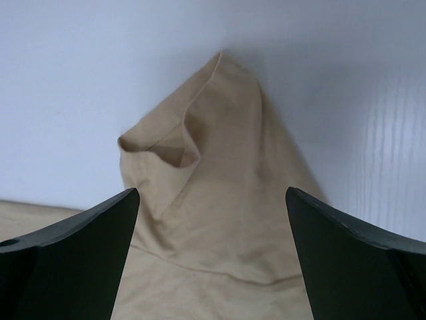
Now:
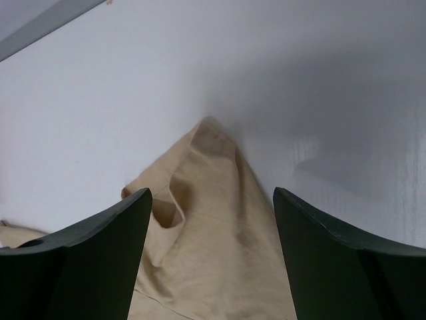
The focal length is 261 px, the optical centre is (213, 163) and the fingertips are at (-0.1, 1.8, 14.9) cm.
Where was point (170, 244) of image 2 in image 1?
[175, 194]
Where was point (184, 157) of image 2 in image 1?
[196, 96]
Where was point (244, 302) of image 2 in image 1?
[257, 241]
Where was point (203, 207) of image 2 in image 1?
[216, 150]
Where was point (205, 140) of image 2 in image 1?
[223, 77]
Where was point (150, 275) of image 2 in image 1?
[151, 227]
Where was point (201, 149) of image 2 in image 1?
[218, 86]
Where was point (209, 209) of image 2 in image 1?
[223, 151]
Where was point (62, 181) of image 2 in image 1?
[40, 138]
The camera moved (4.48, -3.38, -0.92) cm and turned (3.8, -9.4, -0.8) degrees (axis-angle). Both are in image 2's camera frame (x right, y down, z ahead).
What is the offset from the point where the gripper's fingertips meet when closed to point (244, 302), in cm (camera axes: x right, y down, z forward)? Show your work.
In image 1: (257, 241)
Lens distortion: small
With the camera's turn undone = (257, 241) rotated by (-3.8, 9.4, 0.8) degrees = (303, 265)
Shift in x = 303 - 244 = 59 px
Pixels from centre = 303 - 213 = 90 px
Depth = (focal length × move right - pixels from centre × move ahead) / shift = (261 × 4.48 - 90 × (-0.92)) / 59 = (1169.28 - (-82.8)) / 59 = 1252.08 / 59 = 21.2 cm
Right of the camera = (x - centre x) × depth / focal length = (244 - 213) × 21.2 / 261 = 2.5 cm
Down from the camera = (y - centre y) × depth / focal length = (302 - 163) × 21.2 / 261 = 11.3 cm
From the fingertips = (right, down, depth) - fingertips = (2.5, 11.3, 21.2) - (-0.1, 1.8, 14.9) = (2.6, 9.5, 6.3) cm
If I closed now, would that point be between the fingertips? no
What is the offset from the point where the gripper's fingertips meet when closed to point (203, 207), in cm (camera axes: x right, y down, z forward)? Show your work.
In image 1: (216, 150)
Lens distortion: small
With the camera's turn undone = (216, 150) rotated by (-3.8, 9.4, 0.8) degrees = (259, 168)
Shift in x = 259 - 203 = 56 px
Pixels from centre = 259 - 213 = 46 px
Depth = (focal length × move right - pixels from centre × move ahead) / shift = (261 × 4.48 - 46 × (-0.92)) / 56 = (1169.28 - (-42.32)) / 56 = 1211.6 / 56 = 21.6 cm
Right of the camera = (x - centre x) × depth / focal length = (203 - 213) × 21.6 / 261 = -0.8 cm
Down from the camera = (y - centre y) × depth / focal length = (207 - 163) × 21.6 / 261 = 3.6 cm
From the fingertips = (right, down, depth) - fingertips = (-0.8, 3.6, 21.6) - (-0.1, 1.8, 14.9) = (-0.7, 1.8, 6.7) cm
If I closed now, would that point be between the fingertips? no
